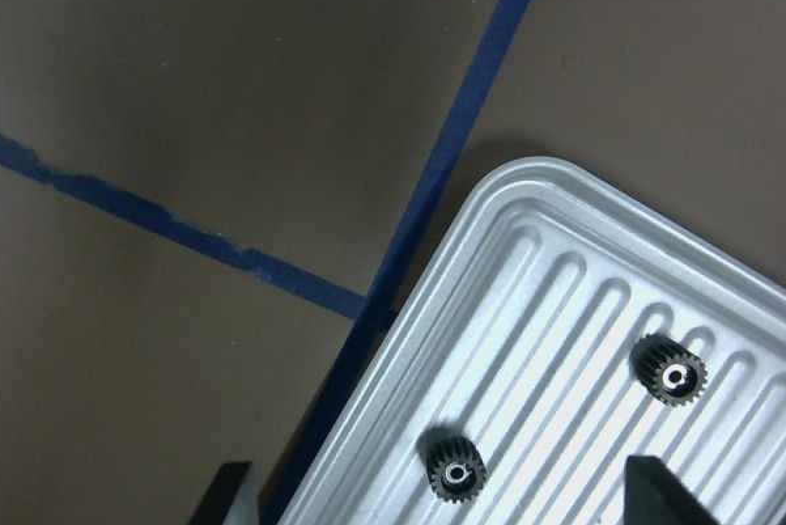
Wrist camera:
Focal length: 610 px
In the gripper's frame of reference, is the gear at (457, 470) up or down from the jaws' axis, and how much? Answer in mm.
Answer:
down 32
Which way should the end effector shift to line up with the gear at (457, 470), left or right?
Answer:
right
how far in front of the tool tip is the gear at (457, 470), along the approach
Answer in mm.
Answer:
67
